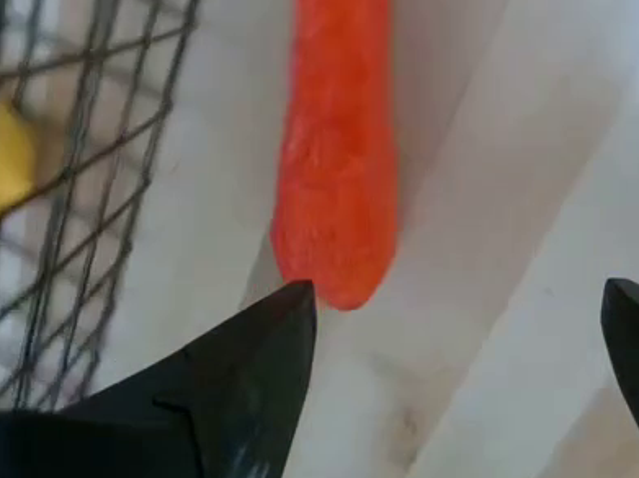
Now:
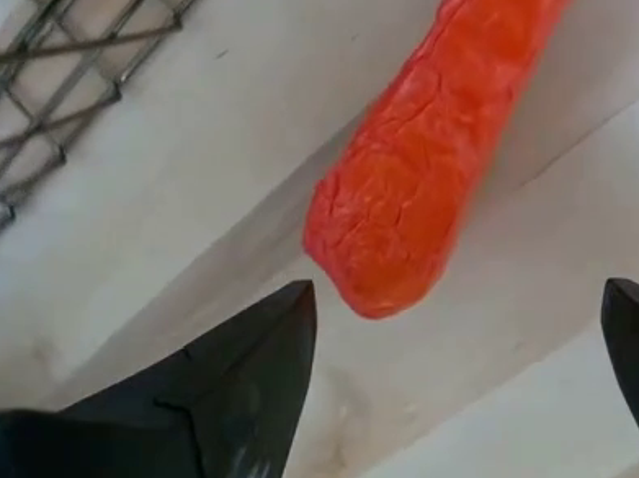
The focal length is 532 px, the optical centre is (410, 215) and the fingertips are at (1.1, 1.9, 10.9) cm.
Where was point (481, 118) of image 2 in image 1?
[357, 132]
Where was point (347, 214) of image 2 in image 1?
[298, 244]
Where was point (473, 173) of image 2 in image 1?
[368, 174]
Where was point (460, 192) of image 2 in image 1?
[366, 191]
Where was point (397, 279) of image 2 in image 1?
[353, 276]
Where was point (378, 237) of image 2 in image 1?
[326, 250]
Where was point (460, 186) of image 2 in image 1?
[364, 187]
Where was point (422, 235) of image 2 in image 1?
[355, 237]
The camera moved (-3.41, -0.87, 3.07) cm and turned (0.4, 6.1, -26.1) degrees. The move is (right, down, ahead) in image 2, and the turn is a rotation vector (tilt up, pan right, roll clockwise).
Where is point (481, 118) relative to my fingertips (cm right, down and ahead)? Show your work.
Same point in image 1: (357, 132)
Lens distortion: small
Without the rotation = (357, 132) rotated by (-0.4, -6.1, 26.1) degrees = (343, 107)
Parallax in x = 343 - 481 = -138 px
Pixels from centre = 343 - 410 = -67 px
Depth = (focal length * move right - pixels from centre * move ahead) / parallax = (532 * (-3.41) - (-67) * 3.07) / (-138) = (-1814.12 - (-205.69)) / (-138) = -1608.43 / (-138) = 11.7 cm
Right of the camera = (x - centre x) * depth / focal length = (481 - 410) * 11.7 / 532 = 1.6 cm
Down from the camera = (y - centre y) * depth / focal length = (118 - 215) * 11.7 / 532 = -2.1 cm
Offset = (right, down, depth) - fingertips = (1.6, -2.1, 11.7) - (1.1, 1.9, 10.9) = (0.5, -4.0, 0.8) cm
Between the fingers? no
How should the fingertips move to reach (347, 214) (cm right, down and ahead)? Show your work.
Same point in image 1: (298, 244)
Lens distortion: small
Without the rotation = (298, 244) rotated by (-0.4, -6.1, 26.1) degrees = (237, 182)
Parallax in x = 237 - 347 = -110 px
Pixels from centre = 237 - 410 = -173 px
Depth = (focal length * move right - pixels from centre * move ahead) / parallax = (532 * (-3.41) - (-173) * 3.07) / (-110) = (-1814.12 - (-531.11)) / (-110) = -1283.01 / (-110) = 11.7 cm
Right of the camera = (x - centre x) * depth / focal length = (347 - 410) * 11.7 / 532 = -1.4 cm
Down from the camera = (y - centre y) * depth / focal length = (214 - 215) * 11.7 / 532 = 0.0 cm
Offset = (right, down, depth) - fingertips = (-1.4, 0.0, 11.7) - (1.1, 1.9, 10.9) = (-2.5, -1.9, 0.8) cm
Between the fingers? maybe
